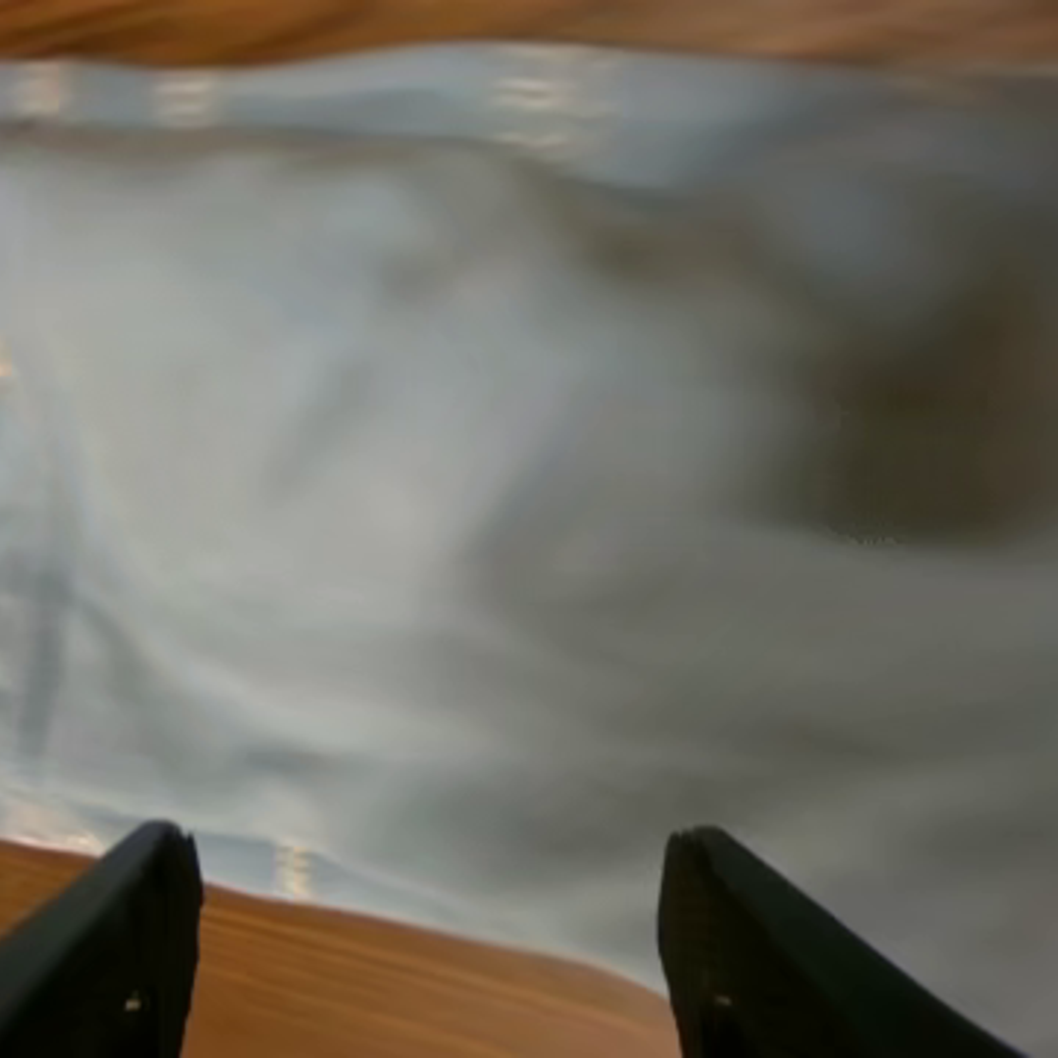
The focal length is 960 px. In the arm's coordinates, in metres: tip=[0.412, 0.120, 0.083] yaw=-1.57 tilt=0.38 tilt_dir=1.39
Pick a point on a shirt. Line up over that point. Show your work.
Shirt: pixel (521, 442)
Where the gripper would land: (608, 556)
Error right in the picture: about -0.017 m
Error up in the picture: about 0.020 m
Picture right, in the arm's axes = (cos(yaw), sin(yaw)) = (cos(-1.57), sin(-1.57)) = (0.001, -1.000)
Picture up, in the arm's axes = (-sin(yaw), cos(yaw)) = (1.000, 0.001)
Move = error right * picture right + error up * picture up = -0.017 * (0.001, -1.000) + 0.020 * (1.000, 0.001) = (0.020, 0.017) m
Target = tip + move = (0.412, 0.120) + (0.020, 0.017) = (0.432, 0.137) m
Distance to move = sqrt(0.020^2 + 0.017^2) = 0.026 m
Already lined up (within 0.02 m)? 0.026 >= 0.02, so no
